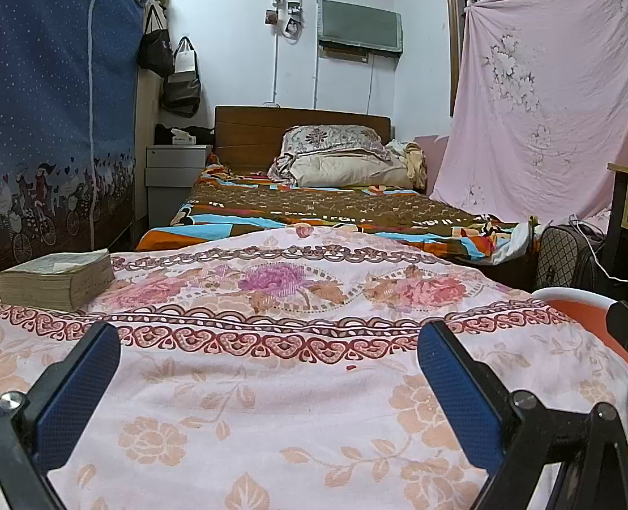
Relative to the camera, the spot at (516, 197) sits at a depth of 1417mm.
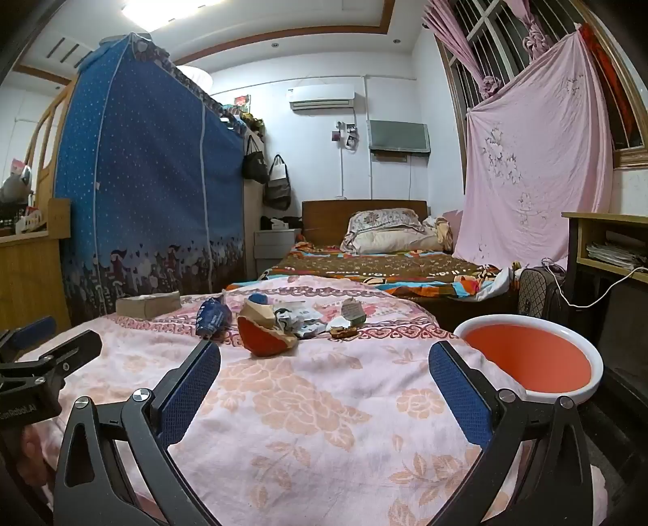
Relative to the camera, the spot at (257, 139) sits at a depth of 2283mm.
